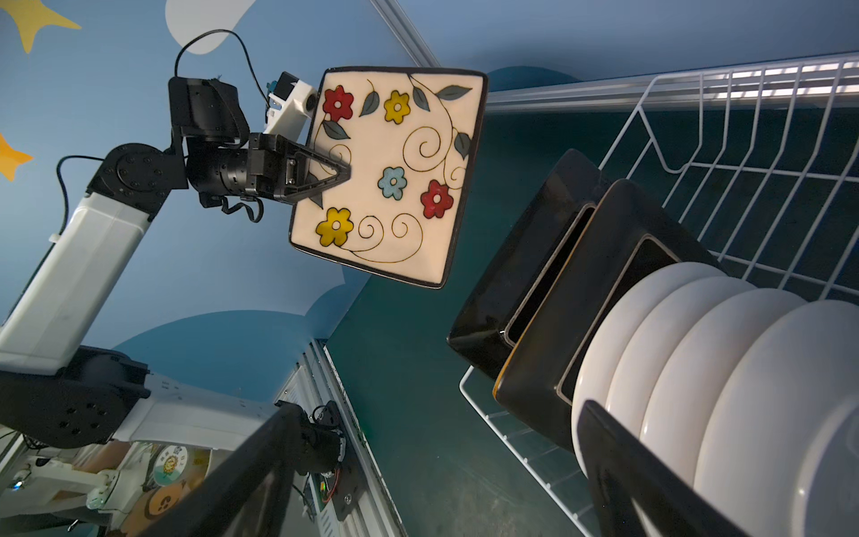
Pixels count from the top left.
From the current fingertip position, the outermost black-backed square plate located at (398, 121) is reached by moving 3.3 centimetres left, 5.1 centimetres up and 29.8 centimetres forward.
